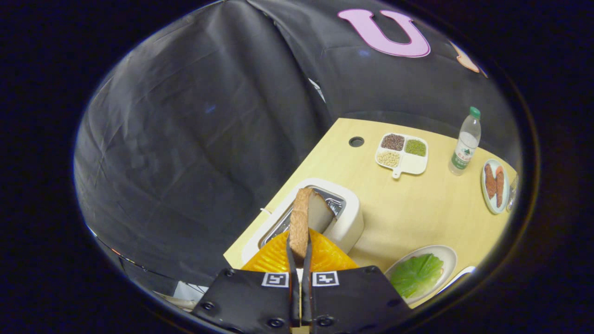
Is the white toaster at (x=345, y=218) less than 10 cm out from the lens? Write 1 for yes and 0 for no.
0

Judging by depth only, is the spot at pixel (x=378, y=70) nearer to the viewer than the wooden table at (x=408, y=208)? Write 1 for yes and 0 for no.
0

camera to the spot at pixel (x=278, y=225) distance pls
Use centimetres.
22 cm.

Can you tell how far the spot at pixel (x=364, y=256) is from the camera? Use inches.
I'd estimate 10 in.

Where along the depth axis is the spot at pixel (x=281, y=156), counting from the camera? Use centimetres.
73 cm or so.

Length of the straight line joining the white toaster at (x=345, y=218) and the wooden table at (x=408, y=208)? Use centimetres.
My estimate is 22 cm.

